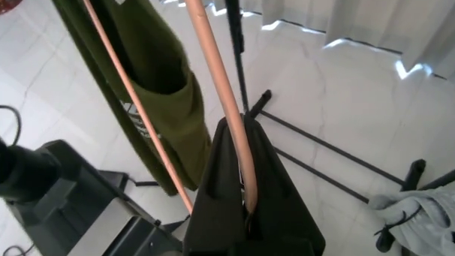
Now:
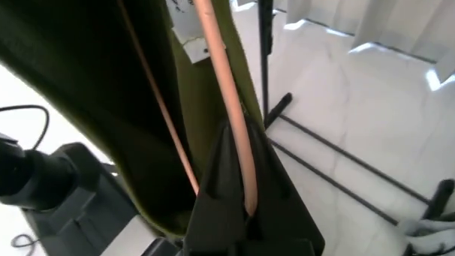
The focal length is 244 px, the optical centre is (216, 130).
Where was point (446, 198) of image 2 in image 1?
[418, 177]
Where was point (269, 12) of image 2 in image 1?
[237, 11]
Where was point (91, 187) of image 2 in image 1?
[72, 177]
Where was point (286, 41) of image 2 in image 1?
[263, 42]
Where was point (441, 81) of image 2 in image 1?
[407, 70]
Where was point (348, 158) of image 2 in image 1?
[327, 148]
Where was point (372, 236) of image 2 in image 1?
[352, 219]
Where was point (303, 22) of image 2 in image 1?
[279, 22]
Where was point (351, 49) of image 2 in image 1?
[325, 45]
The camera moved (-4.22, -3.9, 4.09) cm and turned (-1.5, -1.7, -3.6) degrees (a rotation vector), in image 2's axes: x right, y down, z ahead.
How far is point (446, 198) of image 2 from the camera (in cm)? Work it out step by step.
Same point in image 1: (418, 177)
Lens distortion: too large to triangulate
Depth by eye ≈ 88.4 cm
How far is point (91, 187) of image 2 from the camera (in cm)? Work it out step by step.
Same point in image 1: (72, 177)
Lens distortion: small
Without the rotation = (72, 177) rotated by (1.5, 1.7, 3.6) degrees = (80, 161)
Disparity in y = 161 - 187 = -26 px
Pixels from centre = 161 - 130 = 31 px
Depth = (focal length * move down - pixels from centre * move ahead) / disparity = (244 * (-3.9) - 31 * 4.09) / (-26) = (-951.6 - 126.79) / (-26) = -1078.39 / (-26) = 41.5 cm
